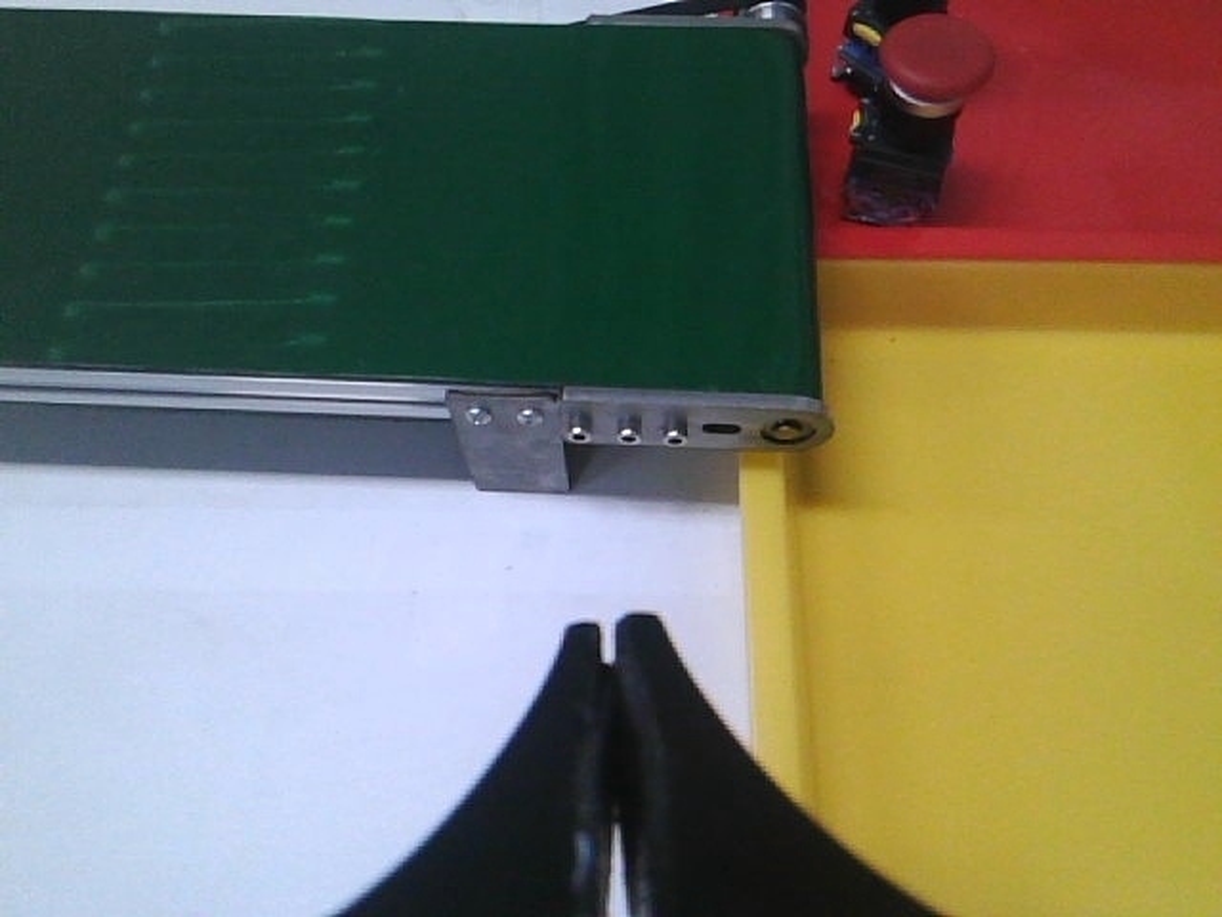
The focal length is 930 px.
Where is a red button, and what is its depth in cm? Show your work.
Position in the image: (936, 56)
Edges: (881, 58), (993, 58)
Size in pixels = 993 - 881 = 112 px
Actual size ≈ 3.7 cm
Distance = focal length * actual size / size in pixels = 930 * 3.7 / 112 = 30.7 cm
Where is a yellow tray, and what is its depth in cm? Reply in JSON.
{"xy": [986, 574], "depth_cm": 32.0}
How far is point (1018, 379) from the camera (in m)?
0.354
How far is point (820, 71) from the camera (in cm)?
43.0
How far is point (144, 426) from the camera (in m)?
0.362
